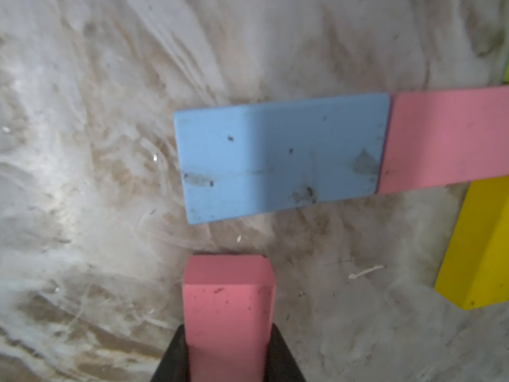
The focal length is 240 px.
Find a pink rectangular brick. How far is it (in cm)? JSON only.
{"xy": [229, 283], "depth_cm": 7.3}
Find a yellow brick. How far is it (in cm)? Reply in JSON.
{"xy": [480, 261], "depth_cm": 10.1}
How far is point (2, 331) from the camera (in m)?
0.083
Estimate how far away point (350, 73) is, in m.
0.076
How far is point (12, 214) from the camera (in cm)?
7.0
